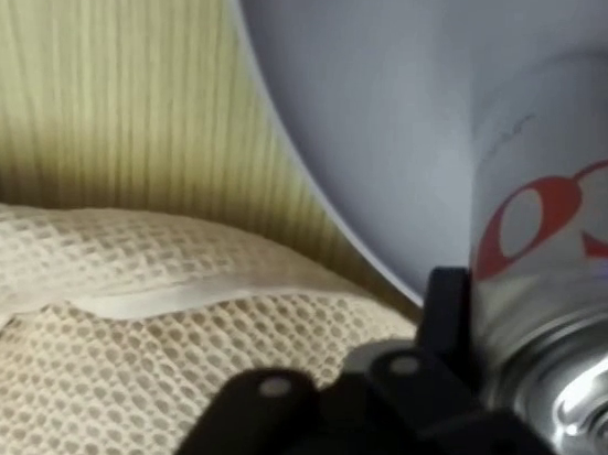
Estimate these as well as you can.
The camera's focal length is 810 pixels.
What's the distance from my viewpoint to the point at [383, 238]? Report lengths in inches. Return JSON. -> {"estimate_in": 8.8}
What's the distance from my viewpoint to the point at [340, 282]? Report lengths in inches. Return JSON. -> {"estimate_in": 9.2}
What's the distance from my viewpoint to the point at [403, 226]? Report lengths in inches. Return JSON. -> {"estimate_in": 8.8}
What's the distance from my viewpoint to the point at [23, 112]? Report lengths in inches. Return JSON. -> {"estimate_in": 9.7}
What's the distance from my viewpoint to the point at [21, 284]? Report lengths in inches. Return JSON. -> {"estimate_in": 9.4}
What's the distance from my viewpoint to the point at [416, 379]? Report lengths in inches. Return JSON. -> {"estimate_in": 4.5}
